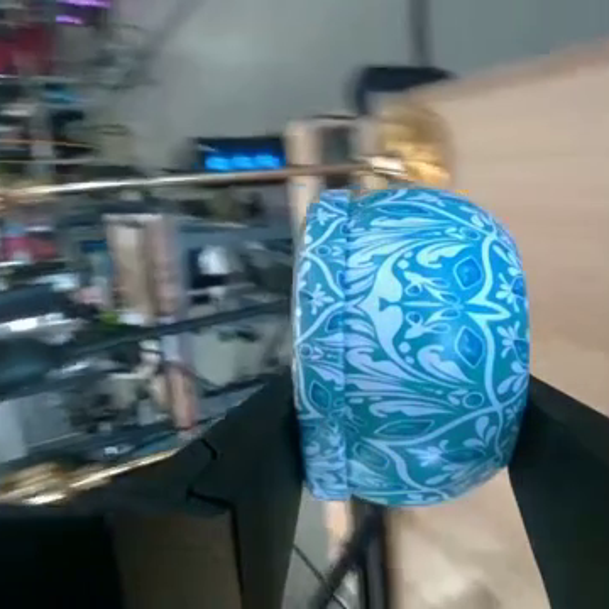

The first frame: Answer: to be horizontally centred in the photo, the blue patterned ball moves left.
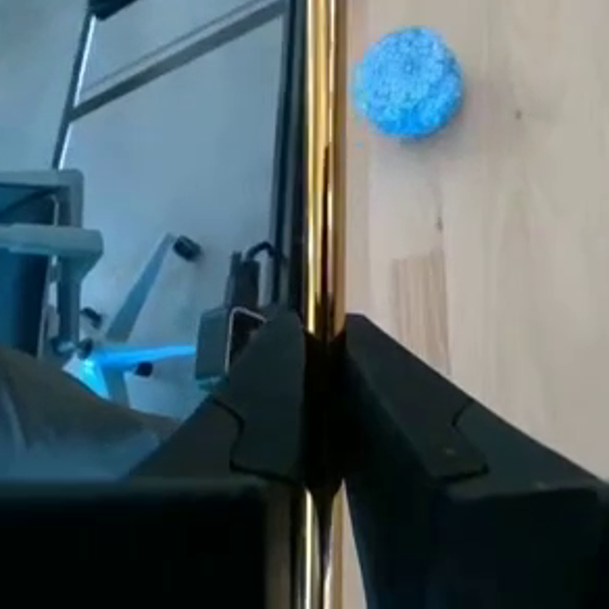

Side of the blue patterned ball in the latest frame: right.
